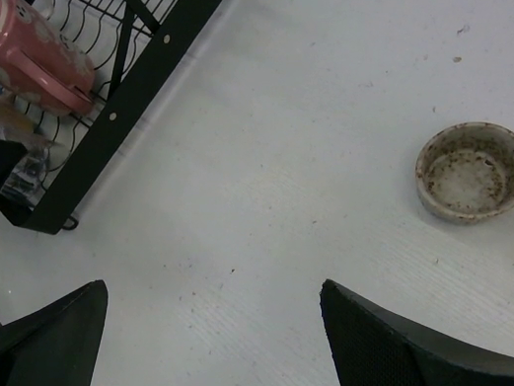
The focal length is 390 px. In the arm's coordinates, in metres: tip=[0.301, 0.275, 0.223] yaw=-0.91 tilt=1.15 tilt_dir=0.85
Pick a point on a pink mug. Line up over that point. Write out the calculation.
Pink mug: at (4, 39)
Going straight down, the gripper lands at: (310, 306)
Error right in the image ≈ -0.237 m
Error up in the image ≈ 0.238 m
Image right, in the arm's axes = (cos(yaw), sin(yaw)) = (cos(-0.91), sin(-0.91)) = (0.614, -0.790)
Image up, in the arm's axes = (-sin(yaw), cos(yaw)) = (0.790, 0.614)
Move = error right × image right + error up × image up = -0.237 × (0.614, -0.790) + 0.238 × (0.790, 0.614) = (0.043, 0.333) m
Target = tip + move = (0.301, 0.275) + (0.043, 0.333) = (0.344, 0.608) m
Length of the move = √(0.043² + 0.333²) = 0.336 m
Lined up before the move (within 0.02 m)? 0.336 ≥ 0.02, so no
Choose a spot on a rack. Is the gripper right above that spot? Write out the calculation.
Rack: at (122, 44)
Going straight down, the gripper lands at: (310, 306)
Error right in the image ≈ -0.143 m
Error up in the image ≈ 0.240 m
Image right, in the arm's axes = (cos(yaw), sin(yaw)) = (cos(-0.91), sin(-0.91)) = (0.614, -0.790)
Image up, in the arm's axes = (-sin(yaw), cos(yaw)) = (0.790, 0.614)
Move = error right × image right + error up × image up = -0.143 × (0.614, -0.790) + 0.240 × (0.790, 0.614) = (0.102, 0.260) m
Target = tip + move = (0.301, 0.275) + (0.102, 0.260) = (0.403, 0.535) m
Length of the move = √(0.102² + 0.260²) = 0.279 m
Lined up (within 0.02 m)? 0.279 ≥ 0.02, so no
